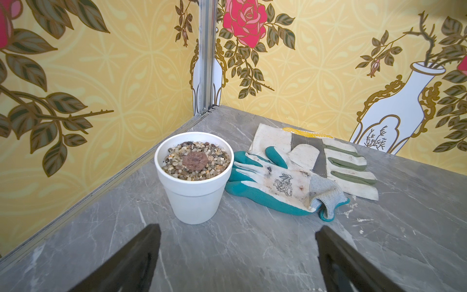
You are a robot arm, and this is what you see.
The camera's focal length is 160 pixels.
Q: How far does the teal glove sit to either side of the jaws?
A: 0.085m right.
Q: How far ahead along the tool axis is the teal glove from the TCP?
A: 0.152m.
